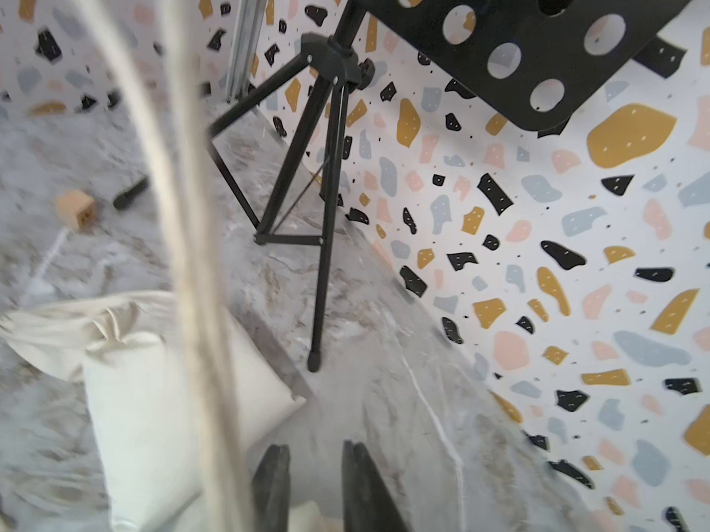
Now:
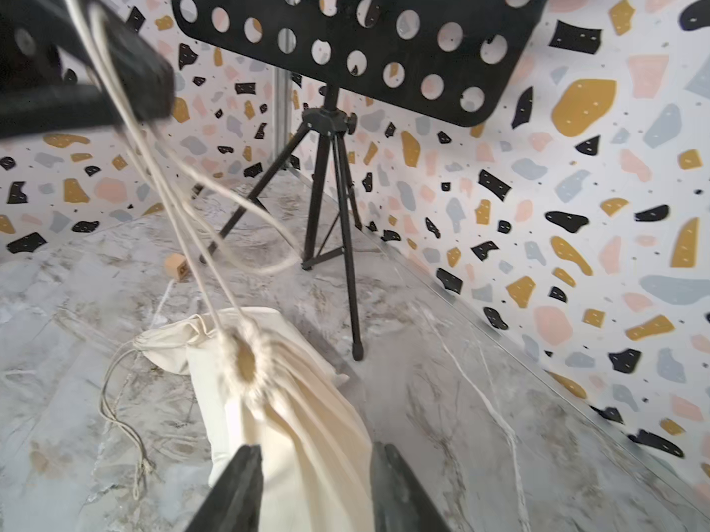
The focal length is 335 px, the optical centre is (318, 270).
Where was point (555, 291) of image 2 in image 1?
[524, 320]
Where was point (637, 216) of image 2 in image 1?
[638, 271]
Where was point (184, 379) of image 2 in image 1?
[74, 386]
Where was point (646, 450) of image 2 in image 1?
[561, 477]
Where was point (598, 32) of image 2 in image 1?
[681, 53]
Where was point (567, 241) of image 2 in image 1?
[554, 275]
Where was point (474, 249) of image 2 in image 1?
[450, 256]
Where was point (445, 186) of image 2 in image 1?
[438, 179]
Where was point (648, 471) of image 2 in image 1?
[564, 501]
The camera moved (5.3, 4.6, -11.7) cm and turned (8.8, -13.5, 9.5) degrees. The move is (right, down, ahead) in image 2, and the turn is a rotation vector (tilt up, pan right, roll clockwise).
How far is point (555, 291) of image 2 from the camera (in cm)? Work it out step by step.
Same point in image 1: (524, 320)
Lens distortion: small
Corrected for the turn = (524, 320) rotated by (-8.8, 13.5, -9.5) degrees = (676, 339)
Parallax in x = 676 − 555 = 121 px
Pixels from centre = 676 − 318 = 358 px
Depth = (focal length × move right − pixels from centre × move ahead) / parallax = (335 × 5.3 − 358 × (-11.7)) / 121 = (1775.5 − (-4188.6)) / 121 = 5964.1 / 121 = 49.3 cm
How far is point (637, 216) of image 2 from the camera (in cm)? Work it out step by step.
Same point in image 1: (638, 271)
Lens distortion: small
Corrected for the turn = (638, 271) rotated by (-8.8, 13.5, -9.5) degrees = (835, 253)
Parallax in x = 835 − 637 = 198 px
Pixels from centre = 835 − 318 = 517 px
Depth = (focal length × move right − pixels from centre × move ahead) / parallax = (335 × 5.3 − 517 × (-11.7)) / 198 = (1775.5 − (-6048.9)) / 198 = 7824.4 / 198 = 39.5 cm
